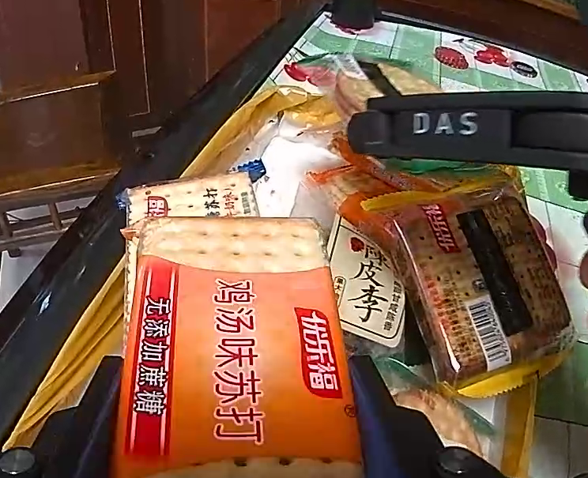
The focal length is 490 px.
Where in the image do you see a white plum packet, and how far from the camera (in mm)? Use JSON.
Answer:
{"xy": [367, 287], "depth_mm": 196}

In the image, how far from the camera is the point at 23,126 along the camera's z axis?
83.5 centimetres

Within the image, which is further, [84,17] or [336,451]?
[84,17]

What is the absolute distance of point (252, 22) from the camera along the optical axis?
4.186 feet

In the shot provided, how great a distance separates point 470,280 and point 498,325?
22 mm

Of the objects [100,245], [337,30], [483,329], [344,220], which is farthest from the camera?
[337,30]

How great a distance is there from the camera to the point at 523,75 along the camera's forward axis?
1.778ft

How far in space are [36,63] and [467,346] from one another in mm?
1546

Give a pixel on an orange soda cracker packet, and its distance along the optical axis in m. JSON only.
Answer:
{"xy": [232, 386], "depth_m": 0.104}

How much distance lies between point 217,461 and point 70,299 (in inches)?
6.66

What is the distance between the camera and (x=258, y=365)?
110mm

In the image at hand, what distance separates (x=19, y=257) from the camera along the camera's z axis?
3.748 ft

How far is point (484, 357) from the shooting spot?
0.578ft

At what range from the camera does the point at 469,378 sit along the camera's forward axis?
0.579 ft

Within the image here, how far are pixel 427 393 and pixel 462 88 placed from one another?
0.403 meters

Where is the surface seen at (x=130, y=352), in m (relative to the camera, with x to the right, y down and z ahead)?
(-0.037, 0.026, 0.105)

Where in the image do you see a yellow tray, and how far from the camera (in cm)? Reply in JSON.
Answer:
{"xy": [70, 355], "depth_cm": 16.7}

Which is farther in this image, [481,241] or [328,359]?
[481,241]

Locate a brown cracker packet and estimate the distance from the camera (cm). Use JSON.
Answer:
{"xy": [489, 284], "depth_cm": 19.1}

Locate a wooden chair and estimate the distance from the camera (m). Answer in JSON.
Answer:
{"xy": [7, 133], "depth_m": 0.815}

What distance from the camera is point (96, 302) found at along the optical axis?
0.183 meters

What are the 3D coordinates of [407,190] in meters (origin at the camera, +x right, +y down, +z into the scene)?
(0.051, -0.022, 0.215)
